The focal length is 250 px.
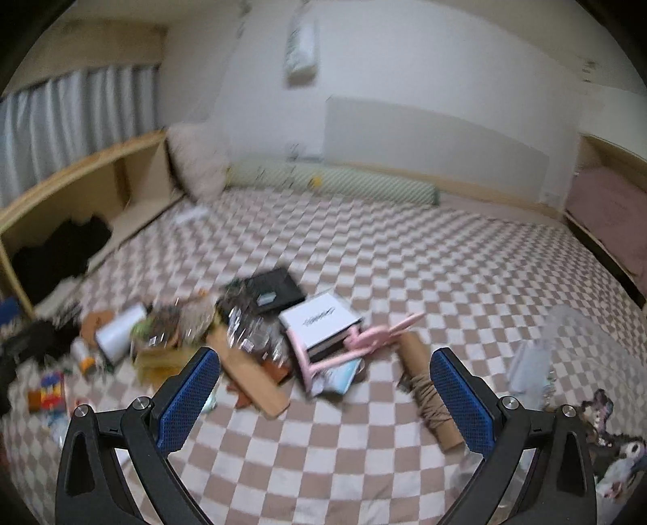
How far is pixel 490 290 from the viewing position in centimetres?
54.6

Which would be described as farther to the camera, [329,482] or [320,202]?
[320,202]

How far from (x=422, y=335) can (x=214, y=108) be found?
1230mm

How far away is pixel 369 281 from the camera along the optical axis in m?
0.560

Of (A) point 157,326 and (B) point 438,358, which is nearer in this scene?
(B) point 438,358

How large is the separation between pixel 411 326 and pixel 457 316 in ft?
0.388

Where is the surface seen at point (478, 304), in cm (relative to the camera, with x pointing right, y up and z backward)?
(35.7, -6.2, -50.6)

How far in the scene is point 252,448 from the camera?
27.1 cm

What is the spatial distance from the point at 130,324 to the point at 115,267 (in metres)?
0.308

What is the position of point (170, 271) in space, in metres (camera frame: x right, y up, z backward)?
(-0.390, 0.017, -0.541)

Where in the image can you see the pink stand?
[356,347]

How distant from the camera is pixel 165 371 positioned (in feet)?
1.120

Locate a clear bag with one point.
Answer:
(566,343)

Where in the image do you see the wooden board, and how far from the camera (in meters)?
(250, 376), 0.344 meters

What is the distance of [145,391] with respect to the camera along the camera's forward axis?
0.307 m

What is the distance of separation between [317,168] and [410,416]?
0.952m

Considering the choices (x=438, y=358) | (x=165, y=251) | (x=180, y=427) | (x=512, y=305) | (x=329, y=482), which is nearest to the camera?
(x=180, y=427)

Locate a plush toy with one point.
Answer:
(614,444)

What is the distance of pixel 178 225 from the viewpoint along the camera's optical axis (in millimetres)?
711

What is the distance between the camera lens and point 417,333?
0.386m

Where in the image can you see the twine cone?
[424,384]

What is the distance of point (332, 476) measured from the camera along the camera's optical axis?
0.244 metres
